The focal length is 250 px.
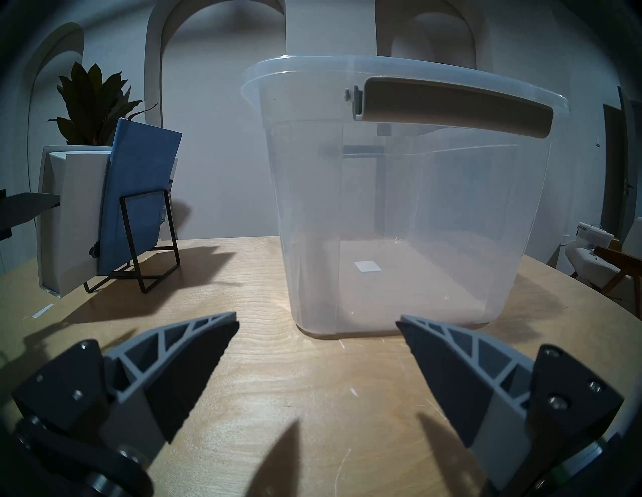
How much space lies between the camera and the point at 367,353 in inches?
8.50

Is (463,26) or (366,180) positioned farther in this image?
(463,26)

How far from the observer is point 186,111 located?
4.491 ft

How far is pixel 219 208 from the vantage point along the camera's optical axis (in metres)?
1.551

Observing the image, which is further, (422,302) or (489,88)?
(422,302)

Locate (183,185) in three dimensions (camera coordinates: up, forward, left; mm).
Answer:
(396, 1494, 859)

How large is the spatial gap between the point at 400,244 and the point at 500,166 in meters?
0.099

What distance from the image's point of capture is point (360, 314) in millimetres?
222

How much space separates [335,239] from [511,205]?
151 mm

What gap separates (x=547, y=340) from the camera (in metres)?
0.203

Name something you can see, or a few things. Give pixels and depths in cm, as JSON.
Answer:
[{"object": "box", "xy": [399, 208], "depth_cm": 18.0}]

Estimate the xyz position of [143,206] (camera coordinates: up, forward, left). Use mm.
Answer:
(65, 350, 269)

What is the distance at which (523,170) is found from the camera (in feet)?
0.569

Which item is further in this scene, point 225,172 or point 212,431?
point 225,172

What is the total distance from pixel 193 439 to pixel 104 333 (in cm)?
18.8

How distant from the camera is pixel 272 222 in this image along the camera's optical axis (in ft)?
5.266

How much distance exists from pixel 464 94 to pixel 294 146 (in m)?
0.108

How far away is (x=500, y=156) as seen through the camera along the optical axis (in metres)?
0.167
